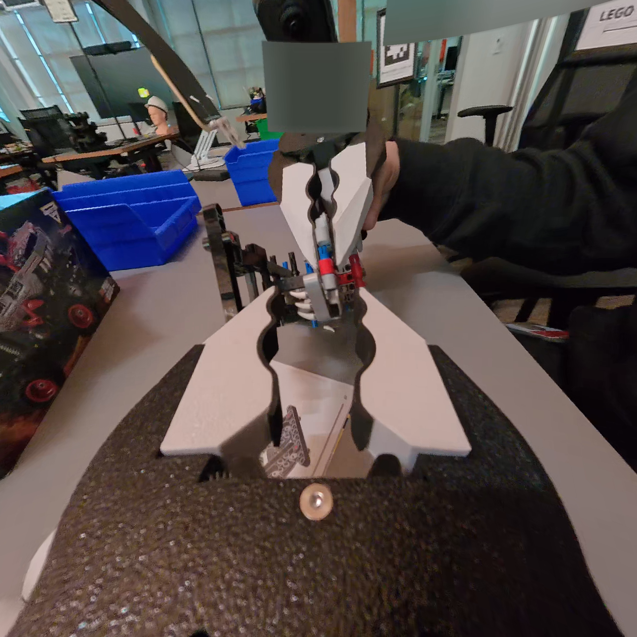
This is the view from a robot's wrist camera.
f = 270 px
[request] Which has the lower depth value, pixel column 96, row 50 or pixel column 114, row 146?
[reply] pixel column 114, row 146
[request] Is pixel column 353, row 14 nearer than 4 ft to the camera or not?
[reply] Nope
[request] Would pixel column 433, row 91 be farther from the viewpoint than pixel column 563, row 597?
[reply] Yep
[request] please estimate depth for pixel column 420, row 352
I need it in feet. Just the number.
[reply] 0.3
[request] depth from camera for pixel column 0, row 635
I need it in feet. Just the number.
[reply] 0.4
